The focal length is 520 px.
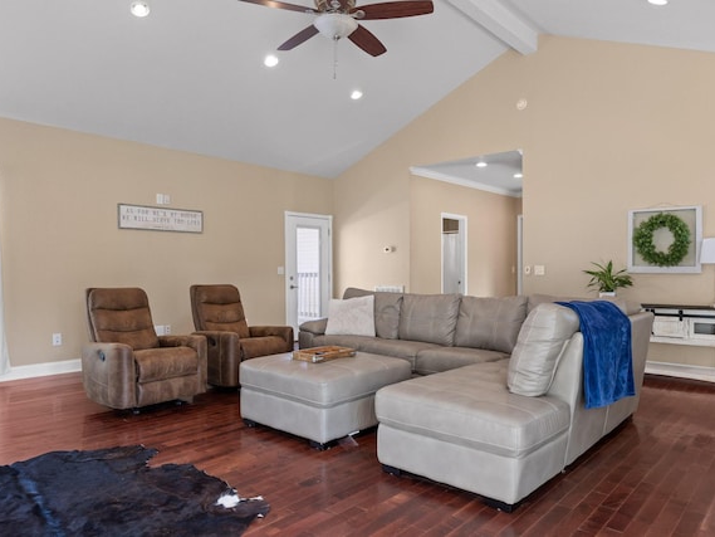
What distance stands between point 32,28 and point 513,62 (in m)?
5.10

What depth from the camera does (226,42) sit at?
4.92 m

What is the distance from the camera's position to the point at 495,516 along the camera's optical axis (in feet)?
7.80

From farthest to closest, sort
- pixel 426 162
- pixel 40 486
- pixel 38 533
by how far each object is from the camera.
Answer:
pixel 426 162, pixel 40 486, pixel 38 533

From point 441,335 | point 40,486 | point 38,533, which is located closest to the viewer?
point 38,533

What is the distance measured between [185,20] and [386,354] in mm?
3387

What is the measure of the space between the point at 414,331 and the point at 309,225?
3729 millimetres

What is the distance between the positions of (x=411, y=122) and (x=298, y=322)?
11.2 feet

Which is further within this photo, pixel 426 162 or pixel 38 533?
pixel 426 162

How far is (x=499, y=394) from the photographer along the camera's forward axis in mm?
2720

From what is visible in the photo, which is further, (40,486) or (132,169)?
(132,169)

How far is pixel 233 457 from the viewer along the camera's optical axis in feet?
10.2

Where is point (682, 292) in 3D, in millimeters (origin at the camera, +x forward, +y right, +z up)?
(5359, 3373, -247)

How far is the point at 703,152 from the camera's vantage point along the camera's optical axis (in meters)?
5.19

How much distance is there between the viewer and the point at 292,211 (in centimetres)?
780

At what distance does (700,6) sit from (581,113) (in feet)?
5.97

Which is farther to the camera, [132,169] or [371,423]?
[132,169]

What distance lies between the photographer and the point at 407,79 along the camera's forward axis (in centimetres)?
639

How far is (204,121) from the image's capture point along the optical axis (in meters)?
6.03

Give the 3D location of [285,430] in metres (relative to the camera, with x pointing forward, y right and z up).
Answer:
(3.43, -0.47, -1.07)

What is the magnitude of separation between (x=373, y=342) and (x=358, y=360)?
0.93 meters

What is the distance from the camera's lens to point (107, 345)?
13.1 feet

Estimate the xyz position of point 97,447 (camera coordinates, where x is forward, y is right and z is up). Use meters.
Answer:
(3.29, -1.65, -1.13)
